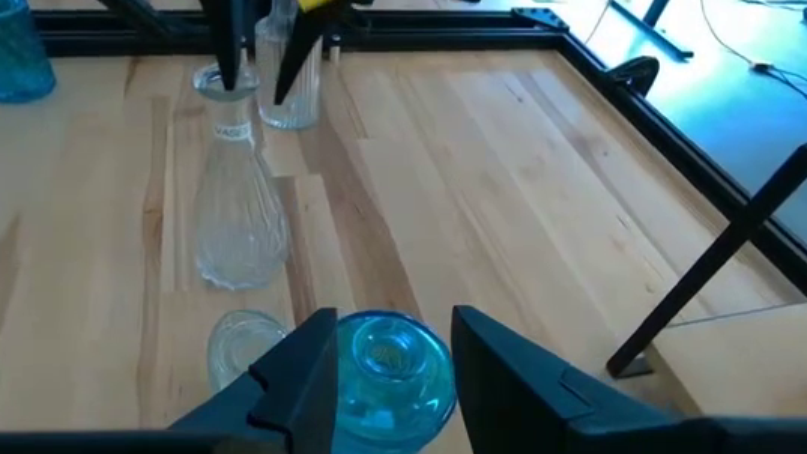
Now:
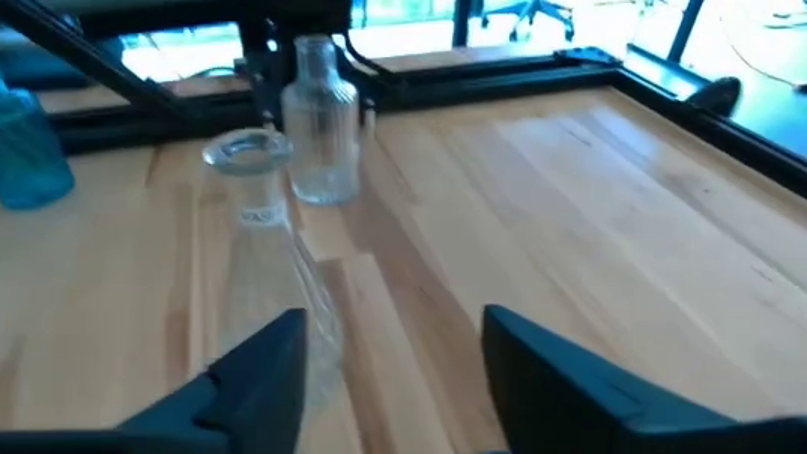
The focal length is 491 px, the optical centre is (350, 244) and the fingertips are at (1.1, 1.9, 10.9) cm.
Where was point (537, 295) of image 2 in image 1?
[450, 223]
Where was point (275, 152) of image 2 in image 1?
[248, 85]
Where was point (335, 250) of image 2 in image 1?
[290, 169]
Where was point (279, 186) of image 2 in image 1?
[247, 108]
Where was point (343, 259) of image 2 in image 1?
[296, 177]
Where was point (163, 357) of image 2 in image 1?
[140, 240]
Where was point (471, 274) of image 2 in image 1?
[400, 200]
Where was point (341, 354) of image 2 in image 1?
[285, 248]
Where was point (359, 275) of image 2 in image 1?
[308, 192]
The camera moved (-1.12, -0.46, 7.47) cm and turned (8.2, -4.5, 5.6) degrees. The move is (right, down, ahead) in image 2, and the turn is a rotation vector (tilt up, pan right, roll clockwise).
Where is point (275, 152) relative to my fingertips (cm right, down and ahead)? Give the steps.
In image 1: (248, 85)
Lens distortion: small
With the camera's turn undone = (248, 85) rotated by (-8.2, 4.5, -5.6) degrees = (279, 169)
Disparity in y = 169 - 152 = 17 px
Pixels from centre = 169 - 244 = -75 px
Depth = (focal length * move down - pixels from centre * move ahead) / disparity = (491 * (-0.46) - (-75) * 7.47) / 17 = (-225.86 - (-560.25)) / 17 = 334.39 / 17 = 19.7 cm
Right of the camera = (x - centre x) * depth / focal length = (275 - 350) * 19.7 / 491 = -3.0 cm
Down from the camera = (y - centre y) * depth / focal length = (152 - 244) * 19.7 / 491 = -3.7 cm
Offset = (right, down, depth) - fingertips = (-3.0, -3.7, 19.7) - (1.1, 1.9, 10.9) = (-4.1, -5.6, 8.8) cm
Between the fingers? no
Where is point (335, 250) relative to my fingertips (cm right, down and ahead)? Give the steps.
In image 1: (290, 169)
Lens distortion: small
With the camera's turn undone = (290, 169) rotated by (-8.2, 4.5, -5.6) degrees = (326, 244)
Disparity in x = 326 - 335 = -9 px, too small to triangulate
Depth ≈ 36.8 cm
Right of the camera = (x - centre x) * depth / focal length = (335 - 350) * 36.8 / 491 = -1.1 cm
Down from the camera = (y - centre y) * depth / focal length = (250 - 244) * 36.8 / 491 = 0.4 cm
Offset = (right, down, depth) - fingertips = (-1.1, 0.4, 36.8) - (1.1, 1.9, 10.9) = (-2.2, -1.5, 25.9) cm
Between the fingers? no
